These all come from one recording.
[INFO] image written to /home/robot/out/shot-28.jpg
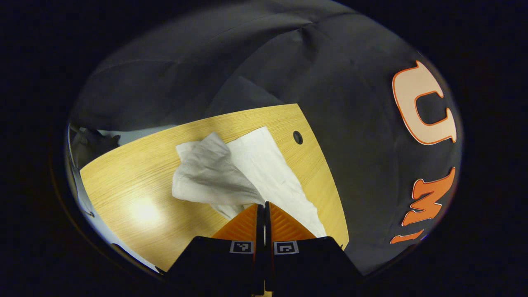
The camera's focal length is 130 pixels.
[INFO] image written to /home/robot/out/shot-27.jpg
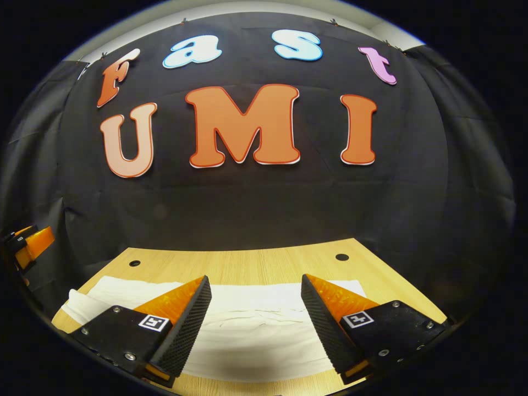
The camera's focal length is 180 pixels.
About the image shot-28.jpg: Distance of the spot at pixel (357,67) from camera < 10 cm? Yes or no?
No

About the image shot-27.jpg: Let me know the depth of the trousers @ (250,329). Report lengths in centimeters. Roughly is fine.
28 cm

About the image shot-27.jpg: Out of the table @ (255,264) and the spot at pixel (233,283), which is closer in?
The spot at pixel (233,283)

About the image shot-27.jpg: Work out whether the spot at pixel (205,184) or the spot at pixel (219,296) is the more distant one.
The spot at pixel (205,184)

